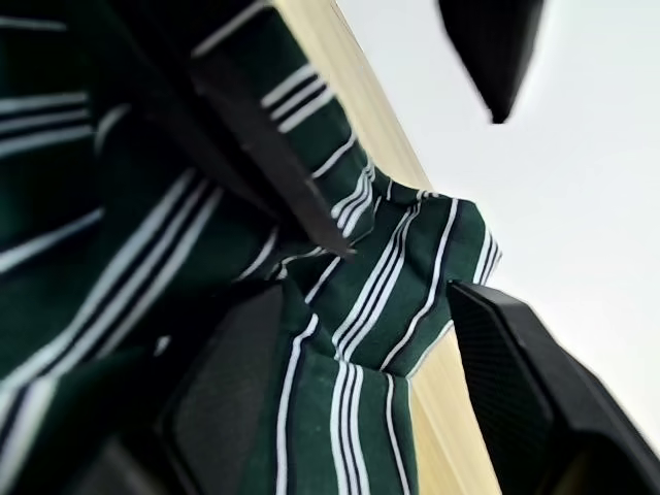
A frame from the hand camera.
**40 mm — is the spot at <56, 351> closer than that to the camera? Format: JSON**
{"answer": false}

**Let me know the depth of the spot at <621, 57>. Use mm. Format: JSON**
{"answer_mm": 408}

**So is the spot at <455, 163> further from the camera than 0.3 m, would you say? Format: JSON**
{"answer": true}

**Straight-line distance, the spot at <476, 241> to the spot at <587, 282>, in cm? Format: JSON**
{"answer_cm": 37.4}

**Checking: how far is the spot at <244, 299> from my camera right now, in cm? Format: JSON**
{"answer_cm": 7.8}

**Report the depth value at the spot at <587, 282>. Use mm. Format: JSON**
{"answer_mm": 461}

